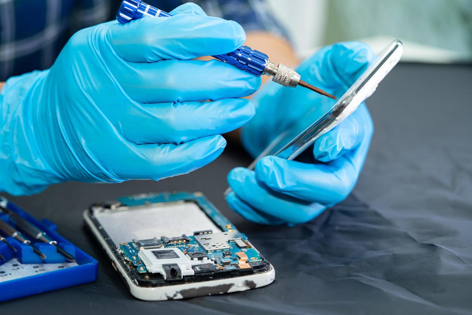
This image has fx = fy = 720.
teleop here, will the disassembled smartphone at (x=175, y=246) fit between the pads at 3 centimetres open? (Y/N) N
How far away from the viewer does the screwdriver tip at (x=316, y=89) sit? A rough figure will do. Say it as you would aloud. Forty-two centimetres
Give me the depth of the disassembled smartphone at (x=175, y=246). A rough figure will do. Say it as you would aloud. Forty-one centimetres
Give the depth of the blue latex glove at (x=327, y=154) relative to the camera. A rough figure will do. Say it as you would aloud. Forty-four centimetres
